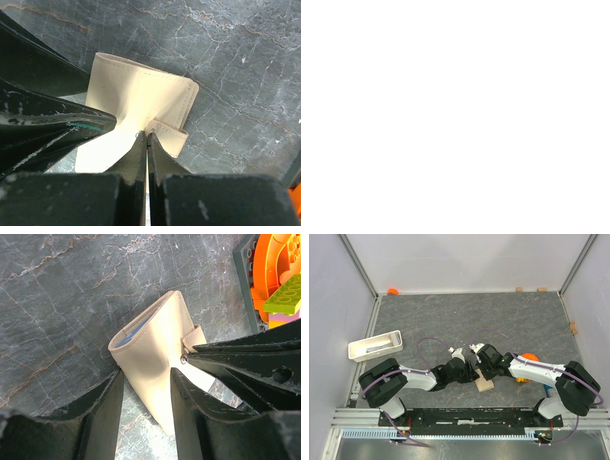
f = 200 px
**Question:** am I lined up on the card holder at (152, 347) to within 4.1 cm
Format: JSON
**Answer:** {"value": true}

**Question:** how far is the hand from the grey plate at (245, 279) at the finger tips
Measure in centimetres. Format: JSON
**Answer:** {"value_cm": 17.5}

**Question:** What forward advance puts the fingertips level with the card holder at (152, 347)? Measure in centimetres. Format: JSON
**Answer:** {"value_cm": 1.1}

